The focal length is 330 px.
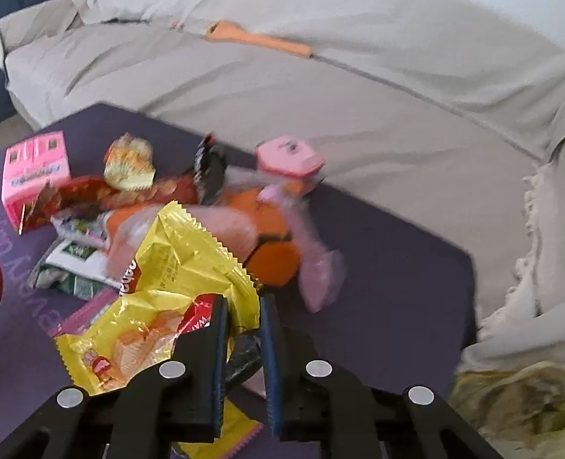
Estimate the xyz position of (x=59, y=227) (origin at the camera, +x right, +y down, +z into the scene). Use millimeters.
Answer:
(-166, -1, 209)

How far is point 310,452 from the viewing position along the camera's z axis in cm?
15.9

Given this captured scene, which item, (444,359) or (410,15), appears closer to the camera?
(444,359)

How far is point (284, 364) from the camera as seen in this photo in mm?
78

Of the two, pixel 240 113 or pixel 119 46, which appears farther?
pixel 119 46

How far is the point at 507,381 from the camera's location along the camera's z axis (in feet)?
0.65

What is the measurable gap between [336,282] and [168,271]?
13.9 cm

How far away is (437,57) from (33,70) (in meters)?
1.31

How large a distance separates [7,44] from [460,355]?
80.94 inches

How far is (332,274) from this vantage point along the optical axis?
0.23 m

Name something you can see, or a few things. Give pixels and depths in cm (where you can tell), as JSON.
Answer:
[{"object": "yellow snack wrapper", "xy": [182, 270], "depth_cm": 13.0}, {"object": "yellowish plastic bag", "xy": [526, 399]}]

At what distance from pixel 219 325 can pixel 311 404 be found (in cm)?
3.7

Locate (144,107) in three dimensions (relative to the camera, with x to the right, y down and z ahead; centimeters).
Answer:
(-24.9, -22.7, 54.4)

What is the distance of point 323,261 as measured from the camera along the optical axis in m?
0.23

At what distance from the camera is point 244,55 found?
0.76 m

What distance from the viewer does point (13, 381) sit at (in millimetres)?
150

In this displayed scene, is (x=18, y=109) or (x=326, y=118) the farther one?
(x=18, y=109)

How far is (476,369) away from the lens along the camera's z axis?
264mm
